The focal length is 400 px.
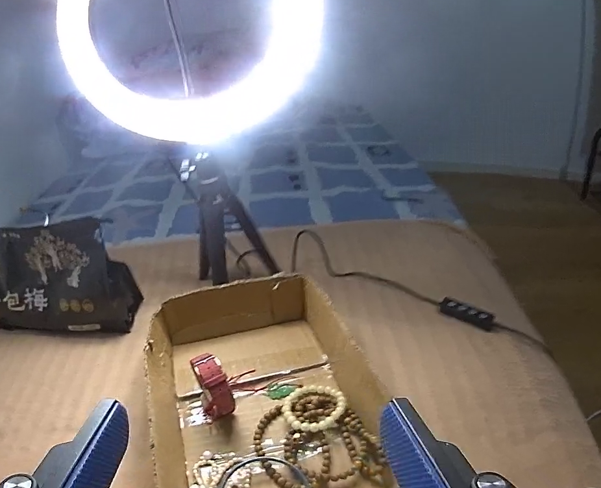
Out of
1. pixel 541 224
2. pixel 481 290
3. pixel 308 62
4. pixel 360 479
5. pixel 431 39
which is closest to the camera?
pixel 360 479

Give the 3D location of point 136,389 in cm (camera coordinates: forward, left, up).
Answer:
(35.9, 16.4, -14.5)

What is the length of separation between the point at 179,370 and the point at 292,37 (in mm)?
330

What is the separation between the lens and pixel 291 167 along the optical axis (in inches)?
36.04

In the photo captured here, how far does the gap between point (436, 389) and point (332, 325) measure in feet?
0.40

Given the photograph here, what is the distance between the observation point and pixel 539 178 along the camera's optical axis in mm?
1730

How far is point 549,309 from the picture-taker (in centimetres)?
93.4

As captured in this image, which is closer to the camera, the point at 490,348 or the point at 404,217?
the point at 490,348

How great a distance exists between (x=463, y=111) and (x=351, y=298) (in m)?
1.47

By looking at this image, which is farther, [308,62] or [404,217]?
[404,217]

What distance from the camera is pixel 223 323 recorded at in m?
0.42

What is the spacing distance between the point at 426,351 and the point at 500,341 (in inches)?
3.74

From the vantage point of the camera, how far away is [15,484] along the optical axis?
0.06m

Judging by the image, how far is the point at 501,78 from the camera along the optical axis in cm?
152.0

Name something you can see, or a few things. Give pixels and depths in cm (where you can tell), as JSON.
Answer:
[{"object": "box", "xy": [159, 418], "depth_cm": 27.6}, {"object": "red band", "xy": [214, 385]}]

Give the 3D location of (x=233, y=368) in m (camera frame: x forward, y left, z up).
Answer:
(0.376, 0.065, -0.122)

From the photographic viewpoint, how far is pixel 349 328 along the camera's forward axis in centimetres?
43.4

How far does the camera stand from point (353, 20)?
4.627ft
